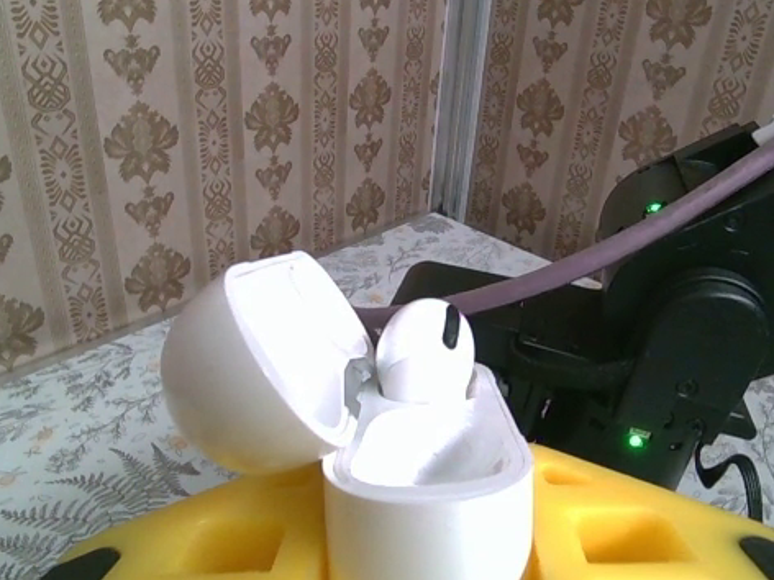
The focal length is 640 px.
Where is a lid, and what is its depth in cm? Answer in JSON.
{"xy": [258, 353], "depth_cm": 5.5}
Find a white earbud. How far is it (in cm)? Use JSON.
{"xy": [427, 346], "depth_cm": 9.2}
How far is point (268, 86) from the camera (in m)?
0.64
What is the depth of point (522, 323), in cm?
22.9
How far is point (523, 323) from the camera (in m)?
0.23
